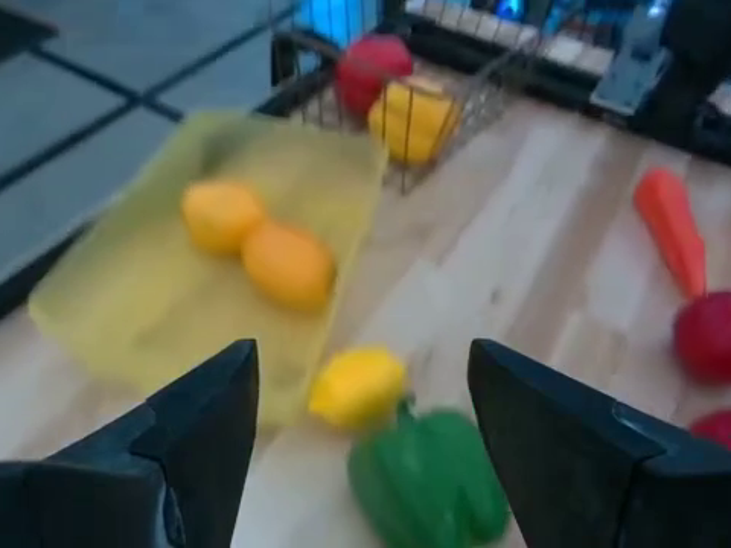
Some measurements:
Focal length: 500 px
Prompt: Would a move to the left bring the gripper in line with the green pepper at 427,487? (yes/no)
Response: no

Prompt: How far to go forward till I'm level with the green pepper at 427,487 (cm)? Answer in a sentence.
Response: Measured along the approach axis, the fingertips are short of the green pepper at 427,487 by 10.0 cm.

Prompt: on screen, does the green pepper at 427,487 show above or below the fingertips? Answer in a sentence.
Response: In the image, the green pepper at 427,487 is below the fingertips.

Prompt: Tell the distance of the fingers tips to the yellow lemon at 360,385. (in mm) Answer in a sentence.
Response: The separation between the fingertips and the yellow lemon at 360,385 measures 206 mm.

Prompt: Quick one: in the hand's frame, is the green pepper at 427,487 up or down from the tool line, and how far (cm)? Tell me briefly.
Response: Move 12.7 cm down.

